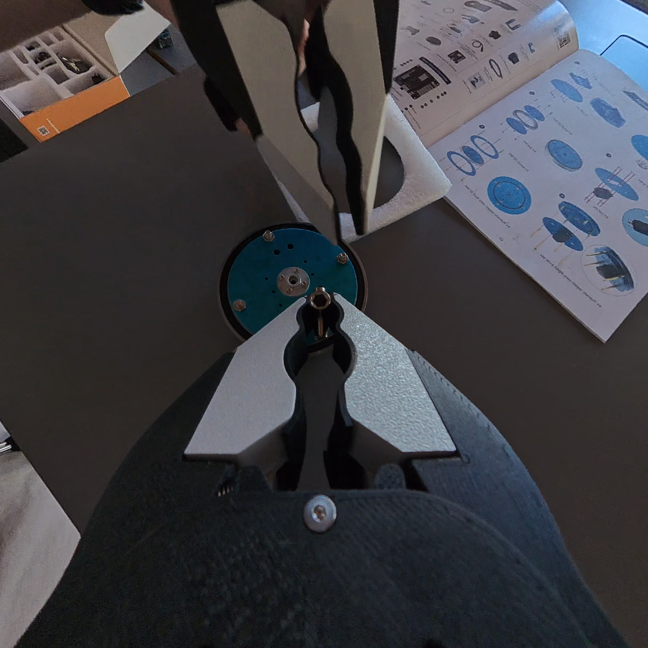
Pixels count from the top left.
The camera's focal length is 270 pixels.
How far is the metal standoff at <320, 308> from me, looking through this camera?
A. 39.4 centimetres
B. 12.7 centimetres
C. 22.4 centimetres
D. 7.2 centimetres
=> B
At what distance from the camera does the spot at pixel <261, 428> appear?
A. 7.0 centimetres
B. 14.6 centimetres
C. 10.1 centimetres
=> A
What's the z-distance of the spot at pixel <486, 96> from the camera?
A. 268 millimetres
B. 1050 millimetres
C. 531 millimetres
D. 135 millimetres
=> A
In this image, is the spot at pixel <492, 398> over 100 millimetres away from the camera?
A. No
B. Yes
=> B
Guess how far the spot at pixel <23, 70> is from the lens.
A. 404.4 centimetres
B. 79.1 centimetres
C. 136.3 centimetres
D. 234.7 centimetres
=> B
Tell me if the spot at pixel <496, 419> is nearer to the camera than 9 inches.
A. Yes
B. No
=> A
